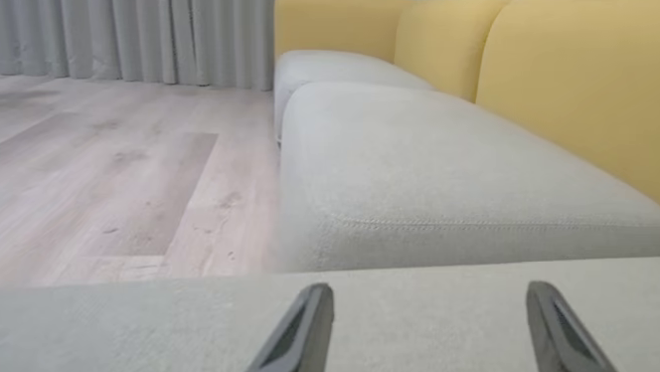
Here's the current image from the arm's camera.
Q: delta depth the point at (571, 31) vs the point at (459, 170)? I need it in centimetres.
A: I'd say 39.9 cm.
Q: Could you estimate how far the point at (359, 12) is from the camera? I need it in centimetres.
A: I'd estimate 278.1 cm.
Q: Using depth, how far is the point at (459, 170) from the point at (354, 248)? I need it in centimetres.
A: Best guess: 21.5 cm.
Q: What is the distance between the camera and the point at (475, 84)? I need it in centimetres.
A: Estimated at 164.0 cm.
